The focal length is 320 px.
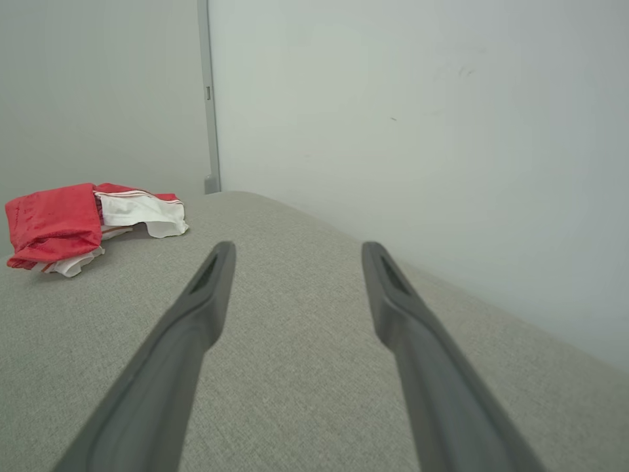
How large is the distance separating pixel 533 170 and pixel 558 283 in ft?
0.586

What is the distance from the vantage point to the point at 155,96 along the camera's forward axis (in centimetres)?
81.1

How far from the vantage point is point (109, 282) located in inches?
14.37

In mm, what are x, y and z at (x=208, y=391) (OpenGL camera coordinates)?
(-88, -129, -259)

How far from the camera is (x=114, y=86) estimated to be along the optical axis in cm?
73.1

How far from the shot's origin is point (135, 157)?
835 mm

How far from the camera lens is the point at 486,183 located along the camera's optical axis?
529 millimetres

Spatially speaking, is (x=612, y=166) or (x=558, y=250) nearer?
(x=612, y=166)

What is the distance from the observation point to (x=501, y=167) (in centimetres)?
50.8

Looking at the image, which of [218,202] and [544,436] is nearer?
[544,436]

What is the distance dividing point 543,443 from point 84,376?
38.0 cm

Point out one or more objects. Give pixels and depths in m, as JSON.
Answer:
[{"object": "garment", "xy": [68, 223], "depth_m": 0.380}]

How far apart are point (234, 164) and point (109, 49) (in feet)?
1.401

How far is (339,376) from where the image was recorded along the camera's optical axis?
0.282 meters

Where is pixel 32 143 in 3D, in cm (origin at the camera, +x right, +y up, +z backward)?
(-62.6, 20.6, -65.1)

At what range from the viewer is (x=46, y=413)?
237mm

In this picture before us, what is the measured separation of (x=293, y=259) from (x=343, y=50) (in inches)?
17.65

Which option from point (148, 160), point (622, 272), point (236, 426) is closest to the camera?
point (236, 426)
